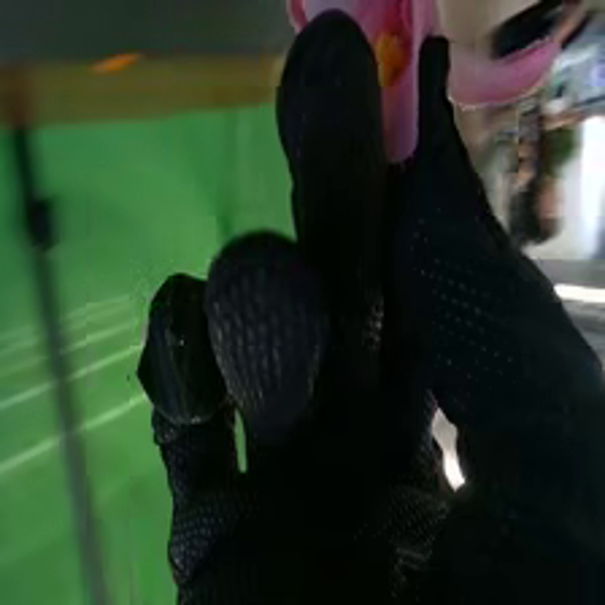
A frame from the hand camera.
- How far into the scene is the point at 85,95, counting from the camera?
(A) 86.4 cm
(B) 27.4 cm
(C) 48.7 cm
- B
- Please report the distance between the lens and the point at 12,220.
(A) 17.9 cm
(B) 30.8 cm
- B
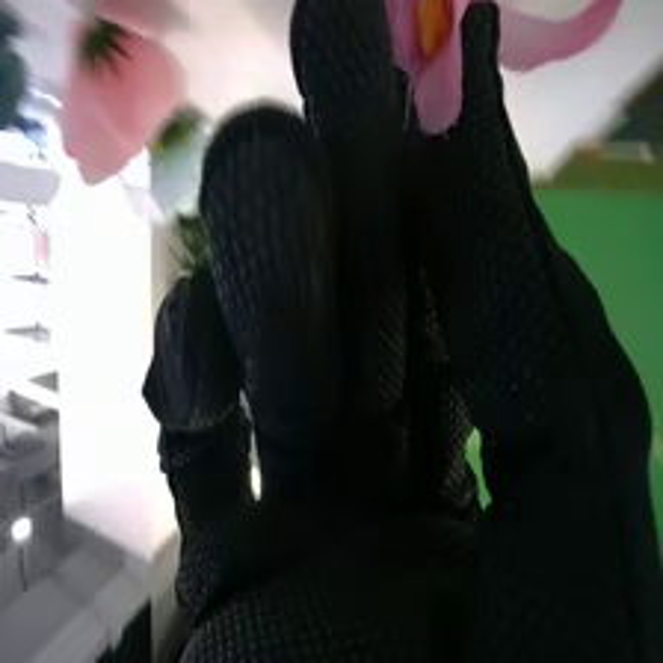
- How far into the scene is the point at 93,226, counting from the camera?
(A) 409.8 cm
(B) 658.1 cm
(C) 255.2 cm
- C
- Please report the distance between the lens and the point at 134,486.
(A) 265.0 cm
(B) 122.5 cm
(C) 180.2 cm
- A
